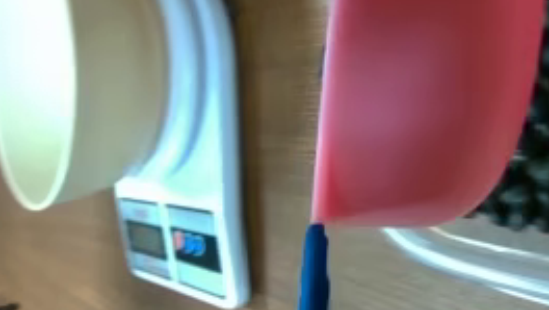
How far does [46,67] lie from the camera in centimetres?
48.8

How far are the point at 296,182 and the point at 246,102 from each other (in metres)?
0.065

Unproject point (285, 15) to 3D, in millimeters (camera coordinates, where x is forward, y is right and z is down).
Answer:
(371, 7, -75)

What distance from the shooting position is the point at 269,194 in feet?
1.292

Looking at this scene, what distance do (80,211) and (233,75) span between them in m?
0.318

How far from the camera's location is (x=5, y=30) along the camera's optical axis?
474mm

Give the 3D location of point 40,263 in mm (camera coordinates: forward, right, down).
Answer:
(778, -264, 124)

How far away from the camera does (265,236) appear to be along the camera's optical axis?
1.307 ft

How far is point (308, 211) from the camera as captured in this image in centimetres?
36.3

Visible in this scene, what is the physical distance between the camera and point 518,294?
25.7cm

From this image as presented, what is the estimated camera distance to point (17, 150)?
0.469 metres

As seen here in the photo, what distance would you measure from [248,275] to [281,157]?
0.083m

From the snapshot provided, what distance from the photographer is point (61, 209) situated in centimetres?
70.0

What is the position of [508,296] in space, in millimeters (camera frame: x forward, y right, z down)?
(261, 94, 56)

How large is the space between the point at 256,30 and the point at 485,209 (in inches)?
8.67

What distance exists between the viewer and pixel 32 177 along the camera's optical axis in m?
0.454
